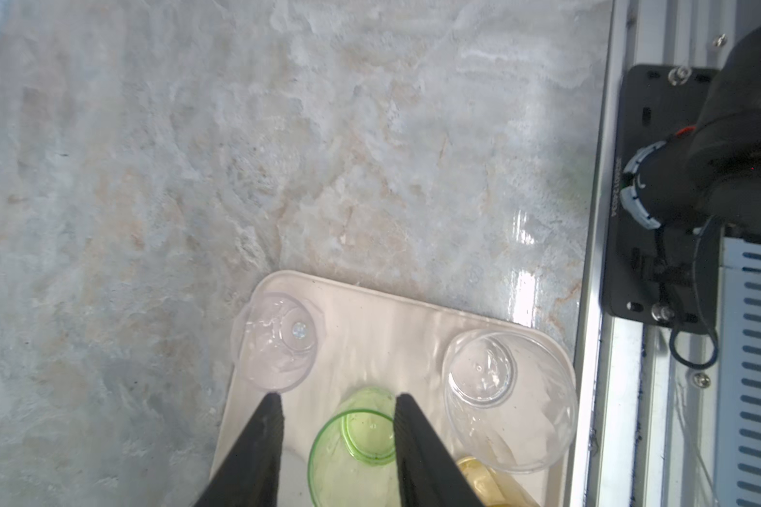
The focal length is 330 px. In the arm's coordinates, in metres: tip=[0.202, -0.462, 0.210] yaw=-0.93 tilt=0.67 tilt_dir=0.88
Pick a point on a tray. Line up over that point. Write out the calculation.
Tray: at (386, 318)
Spot straight below the gripper: (384, 326)
Offset right in the image ≈ 0.003 m
Offset up in the image ≈ 0.007 m
Image right, in the arm's axes = (cos(yaw), sin(yaw)) = (cos(-0.93), sin(-0.93)) = (0.598, -0.802)
Image up, in the arm's axes = (-sin(yaw), cos(yaw)) = (0.802, 0.598)
Move = offset right * image right + offset up * image up = 0.003 * (0.598, -0.802) + 0.007 * (0.802, 0.598) = (0.007, 0.002) m
Goal = tip + move = (0.202, -0.462) + (0.007, 0.002) = (0.209, -0.460) m
Length of the move = sqrt(0.007^2 + 0.002^2) = 0.007 m
Lined up before the move (within 0.02 m)? 0.007 < 0.02, so yes
